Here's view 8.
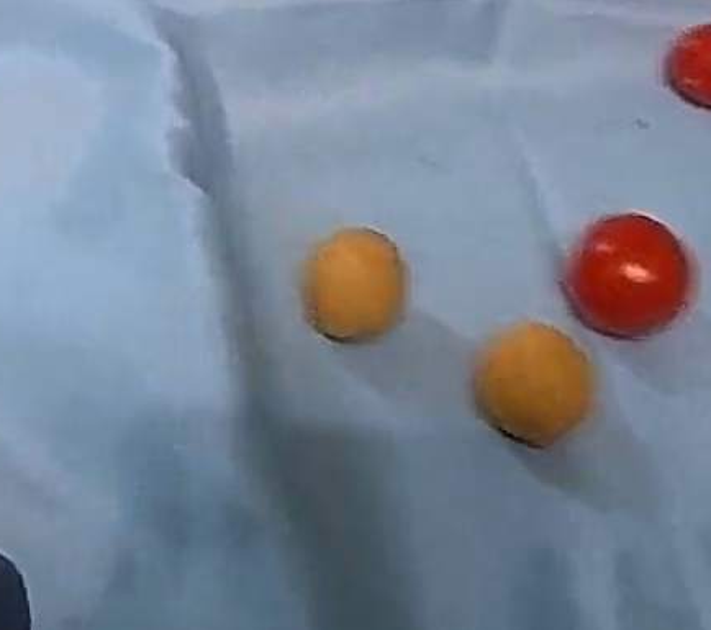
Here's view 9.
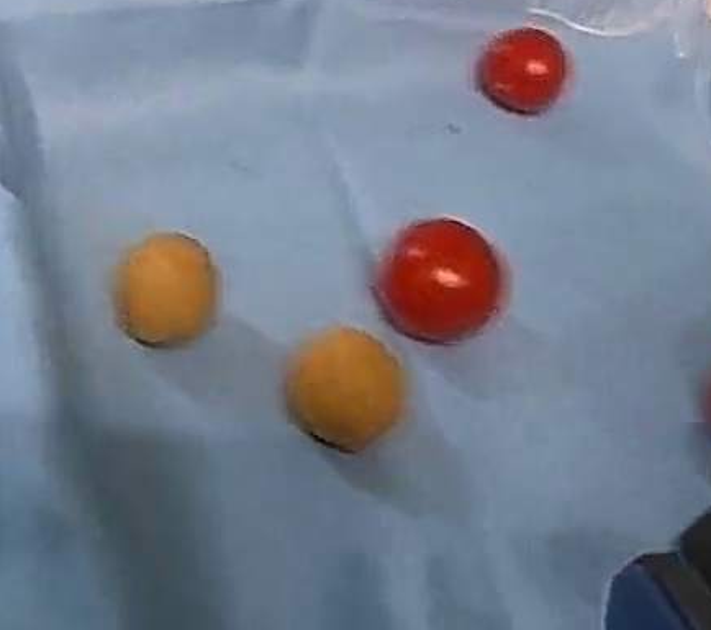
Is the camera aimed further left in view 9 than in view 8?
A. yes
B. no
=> B. no
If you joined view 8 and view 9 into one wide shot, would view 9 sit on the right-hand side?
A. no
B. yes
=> B. yes
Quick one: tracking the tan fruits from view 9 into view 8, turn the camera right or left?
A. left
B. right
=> B. right
